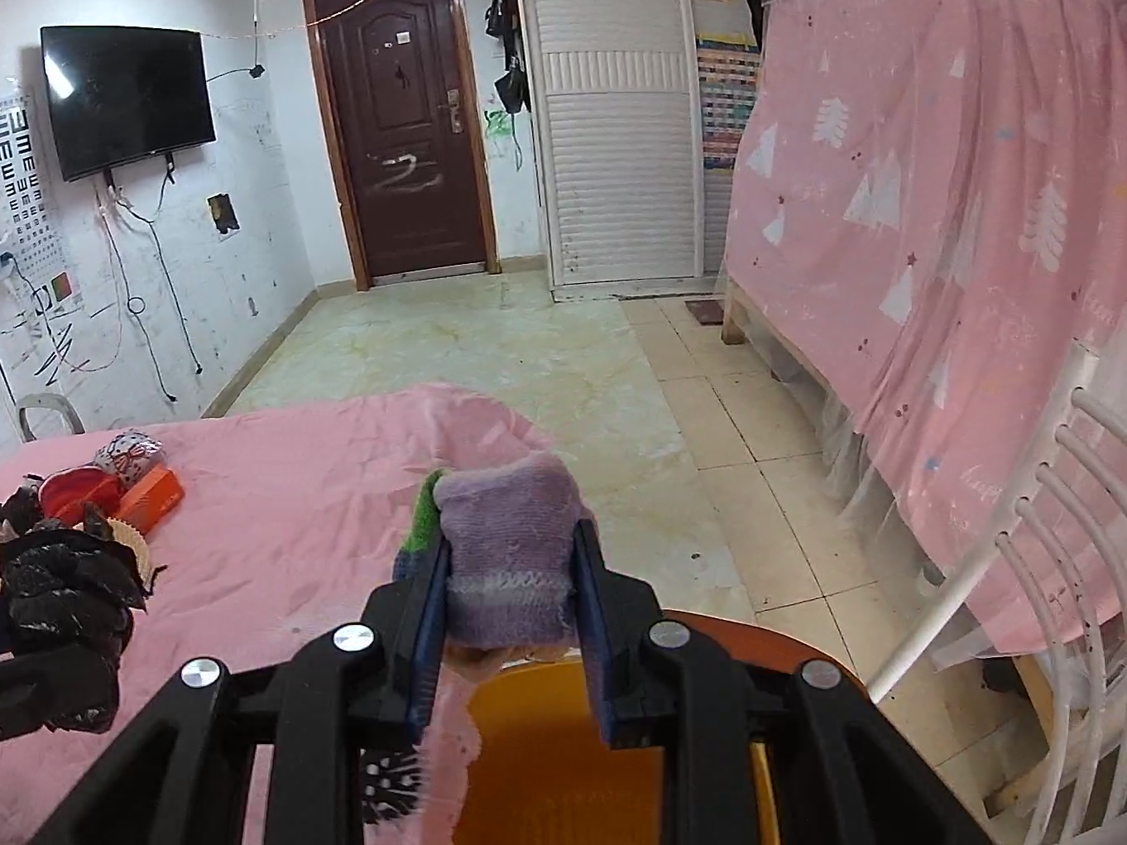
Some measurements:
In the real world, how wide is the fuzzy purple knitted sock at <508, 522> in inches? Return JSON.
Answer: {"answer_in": 1.0}
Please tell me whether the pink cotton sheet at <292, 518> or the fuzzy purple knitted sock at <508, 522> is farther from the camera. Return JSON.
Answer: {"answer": "pink cotton sheet"}
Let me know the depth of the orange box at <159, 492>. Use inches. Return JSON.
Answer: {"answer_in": 11.5}
